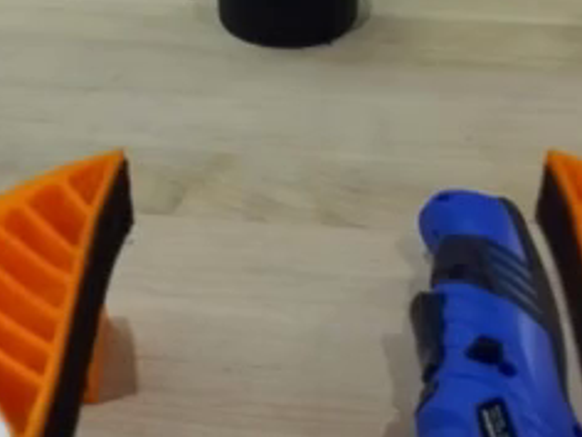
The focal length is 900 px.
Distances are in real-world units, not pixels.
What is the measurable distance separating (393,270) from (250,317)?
0.211 ft

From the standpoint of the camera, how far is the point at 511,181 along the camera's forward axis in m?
0.426

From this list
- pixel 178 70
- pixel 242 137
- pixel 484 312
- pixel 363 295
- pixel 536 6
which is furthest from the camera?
pixel 536 6

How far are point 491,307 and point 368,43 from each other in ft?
0.758

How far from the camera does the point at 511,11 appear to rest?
0.535m

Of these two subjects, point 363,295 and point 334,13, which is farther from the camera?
point 334,13

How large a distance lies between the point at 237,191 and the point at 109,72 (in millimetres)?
121

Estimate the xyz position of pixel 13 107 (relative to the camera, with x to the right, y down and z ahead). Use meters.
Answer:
(-0.143, -0.057, 0.465)

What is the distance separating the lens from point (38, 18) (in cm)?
52.9

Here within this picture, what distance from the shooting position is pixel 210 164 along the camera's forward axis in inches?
17.10

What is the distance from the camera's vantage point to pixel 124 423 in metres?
0.333

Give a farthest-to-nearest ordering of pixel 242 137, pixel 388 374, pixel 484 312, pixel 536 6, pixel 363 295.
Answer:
pixel 536 6 > pixel 242 137 > pixel 363 295 > pixel 388 374 > pixel 484 312

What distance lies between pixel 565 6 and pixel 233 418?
0.344 metres

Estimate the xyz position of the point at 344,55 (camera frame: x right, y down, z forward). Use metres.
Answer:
(0.030, -0.092, 0.501)

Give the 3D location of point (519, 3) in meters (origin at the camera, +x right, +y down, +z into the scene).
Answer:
(0.140, -0.132, 0.542)

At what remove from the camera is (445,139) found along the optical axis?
447mm

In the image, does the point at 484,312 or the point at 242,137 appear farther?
the point at 242,137

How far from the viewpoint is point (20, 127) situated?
455 mm

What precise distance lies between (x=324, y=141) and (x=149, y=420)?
6.69 inches

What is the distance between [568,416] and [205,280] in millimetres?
156

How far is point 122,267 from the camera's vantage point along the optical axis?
0.386 meters

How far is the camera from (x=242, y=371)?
13.73 inches
